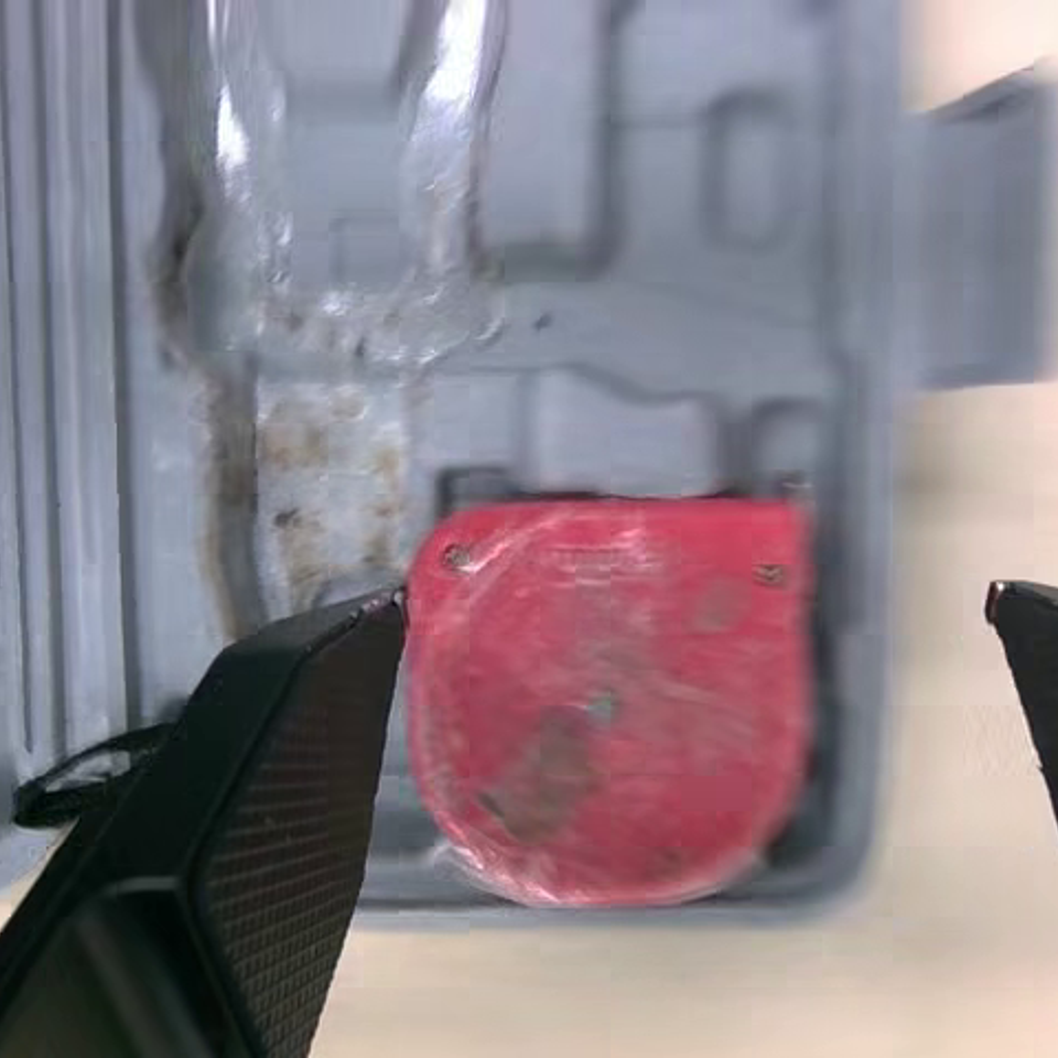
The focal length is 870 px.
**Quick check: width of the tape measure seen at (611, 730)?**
~6.0 centimetres

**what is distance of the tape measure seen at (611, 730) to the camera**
~13.0 centimetres

